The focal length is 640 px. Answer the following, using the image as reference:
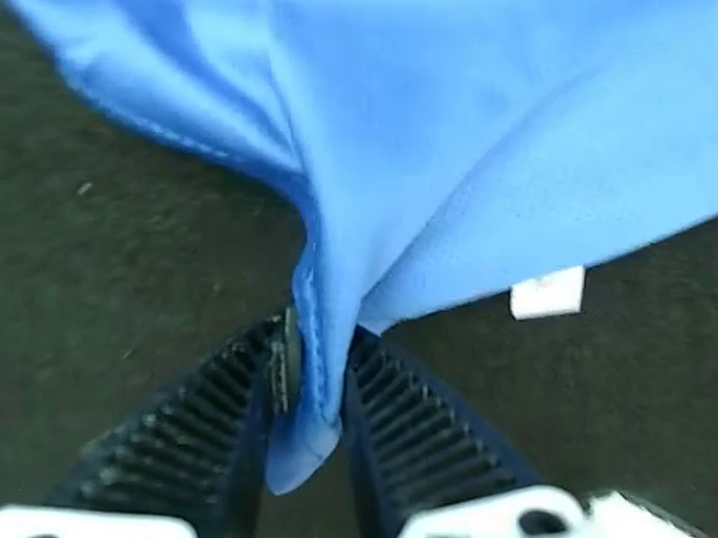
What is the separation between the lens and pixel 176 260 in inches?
6.71

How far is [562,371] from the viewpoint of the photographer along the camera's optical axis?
18.5cm

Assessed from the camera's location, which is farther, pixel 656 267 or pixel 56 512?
pixel 656 267

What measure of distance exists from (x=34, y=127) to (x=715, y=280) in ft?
0.58

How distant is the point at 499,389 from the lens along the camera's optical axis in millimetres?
188

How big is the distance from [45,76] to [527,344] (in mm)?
140

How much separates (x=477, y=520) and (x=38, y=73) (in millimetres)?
133

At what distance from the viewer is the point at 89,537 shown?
7.3cm

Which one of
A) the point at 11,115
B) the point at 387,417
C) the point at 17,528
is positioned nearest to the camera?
the point at 17,528

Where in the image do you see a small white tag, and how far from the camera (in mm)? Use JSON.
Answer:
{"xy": [545, 292], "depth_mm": 171}

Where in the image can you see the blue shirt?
[492, 115]

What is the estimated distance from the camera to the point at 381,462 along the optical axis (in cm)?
9.3

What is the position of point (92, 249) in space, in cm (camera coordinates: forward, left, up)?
(16.9, 7.0, 0.5)

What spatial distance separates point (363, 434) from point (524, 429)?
0.360 feet

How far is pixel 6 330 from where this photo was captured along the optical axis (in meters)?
0.18

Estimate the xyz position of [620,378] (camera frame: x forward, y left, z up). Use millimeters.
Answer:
(186, -75, -31)

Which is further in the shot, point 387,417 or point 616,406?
point 616,406

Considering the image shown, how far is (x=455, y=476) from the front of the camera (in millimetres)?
88

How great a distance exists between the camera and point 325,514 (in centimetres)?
21.7
